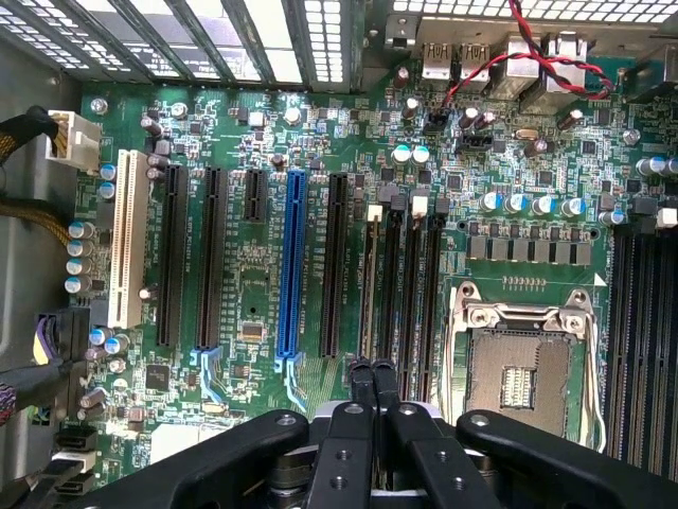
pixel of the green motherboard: (x=255, y=287)
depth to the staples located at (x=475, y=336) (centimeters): Not in the image
